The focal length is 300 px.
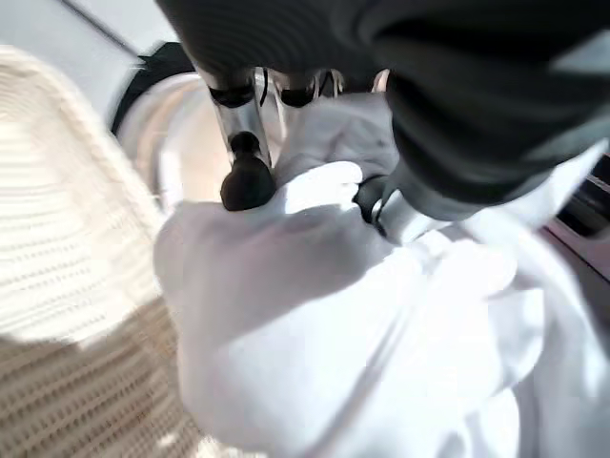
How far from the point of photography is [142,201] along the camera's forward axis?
27.0cm

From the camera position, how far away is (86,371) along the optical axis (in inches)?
8.46

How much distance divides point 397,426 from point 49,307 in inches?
9.89

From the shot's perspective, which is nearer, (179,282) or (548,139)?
(548,139)

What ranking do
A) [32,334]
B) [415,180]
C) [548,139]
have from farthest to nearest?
[32,334] → [415,180] → [548,139]

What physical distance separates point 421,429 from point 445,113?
0.361 ft

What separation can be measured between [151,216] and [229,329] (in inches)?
8.31

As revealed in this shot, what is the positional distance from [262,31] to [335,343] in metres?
0.090

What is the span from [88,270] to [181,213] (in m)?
0.192

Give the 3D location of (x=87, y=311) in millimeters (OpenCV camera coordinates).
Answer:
(-177, 52, 236)

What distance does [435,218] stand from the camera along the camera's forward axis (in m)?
0.083

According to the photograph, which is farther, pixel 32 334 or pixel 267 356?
pixel 32 334

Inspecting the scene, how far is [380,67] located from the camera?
0.187 feet

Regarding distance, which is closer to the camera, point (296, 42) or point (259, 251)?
point (296, 42)

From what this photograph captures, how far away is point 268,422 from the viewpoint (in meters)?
0.099

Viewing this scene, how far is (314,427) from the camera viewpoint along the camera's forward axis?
98 millimetres

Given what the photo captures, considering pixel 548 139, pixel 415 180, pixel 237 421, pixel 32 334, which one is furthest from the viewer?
pixel 32 334

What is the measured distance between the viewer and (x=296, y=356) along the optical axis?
10.0cm

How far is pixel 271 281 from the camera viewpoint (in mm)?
103

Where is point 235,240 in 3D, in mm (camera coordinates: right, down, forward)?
(-27, -2, 108)

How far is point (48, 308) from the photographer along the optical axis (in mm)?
219

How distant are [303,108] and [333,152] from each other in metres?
0.023

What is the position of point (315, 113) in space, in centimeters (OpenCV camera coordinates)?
(0.2, -5.6, 12.6)
